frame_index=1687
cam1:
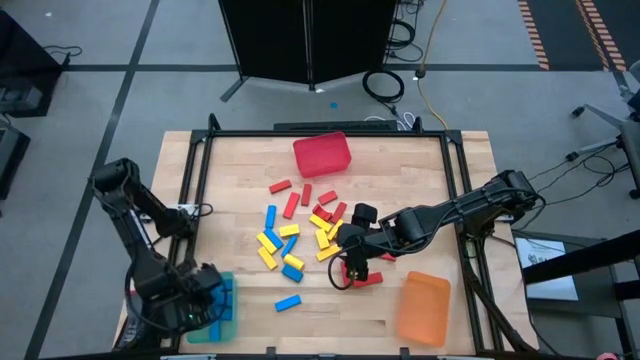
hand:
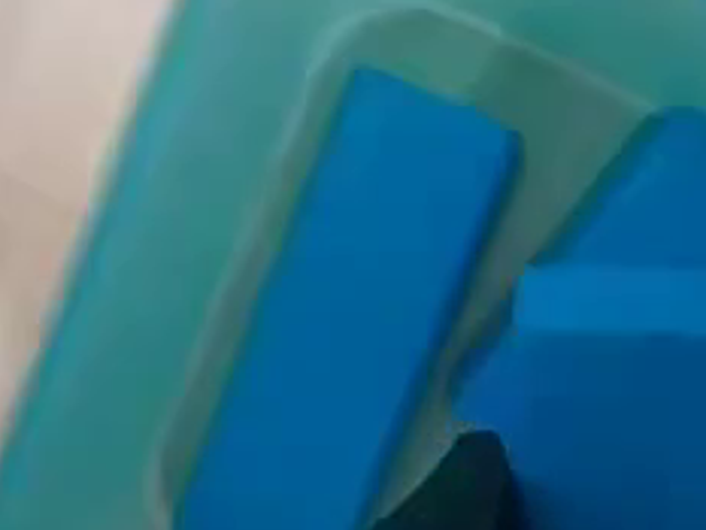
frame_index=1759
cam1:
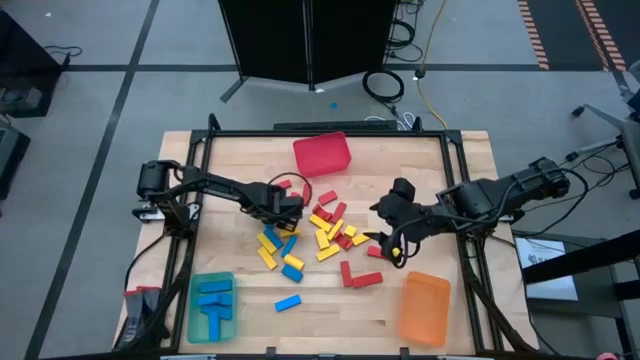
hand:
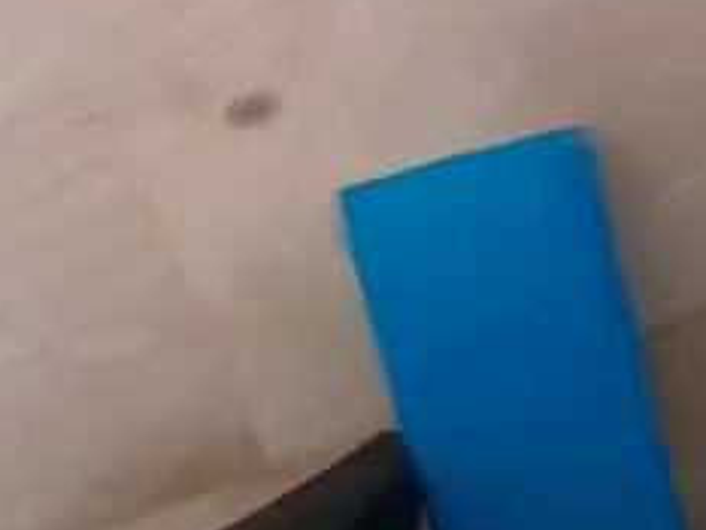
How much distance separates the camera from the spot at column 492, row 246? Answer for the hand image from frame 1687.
Around 17.9 cm

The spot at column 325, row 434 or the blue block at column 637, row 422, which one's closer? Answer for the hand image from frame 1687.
The blue block at column 637, row 422

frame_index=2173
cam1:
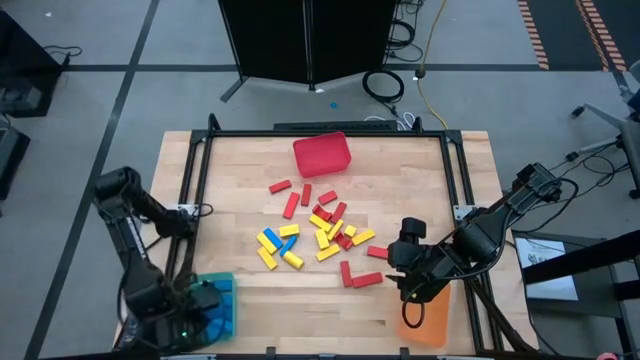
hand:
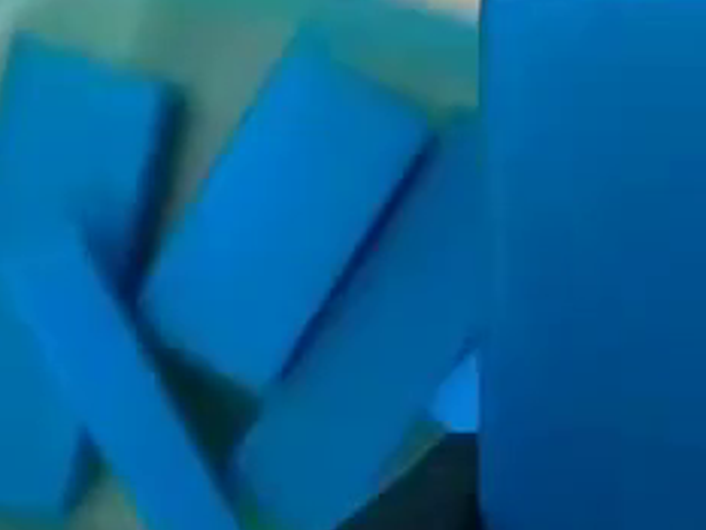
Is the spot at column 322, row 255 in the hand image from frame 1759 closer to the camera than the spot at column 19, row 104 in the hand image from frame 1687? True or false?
True

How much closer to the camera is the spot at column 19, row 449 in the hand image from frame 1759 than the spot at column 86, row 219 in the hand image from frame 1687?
7.0 cm

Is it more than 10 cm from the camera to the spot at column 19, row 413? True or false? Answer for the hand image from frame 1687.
True

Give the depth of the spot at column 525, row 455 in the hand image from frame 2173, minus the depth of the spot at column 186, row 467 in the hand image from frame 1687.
-10.7 cm

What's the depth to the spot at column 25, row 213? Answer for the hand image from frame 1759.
Around 11.1 cm

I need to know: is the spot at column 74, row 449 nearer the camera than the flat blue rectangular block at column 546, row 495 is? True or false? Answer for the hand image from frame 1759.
False

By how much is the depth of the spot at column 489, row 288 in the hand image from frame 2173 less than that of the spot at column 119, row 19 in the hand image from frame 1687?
10.0 cm

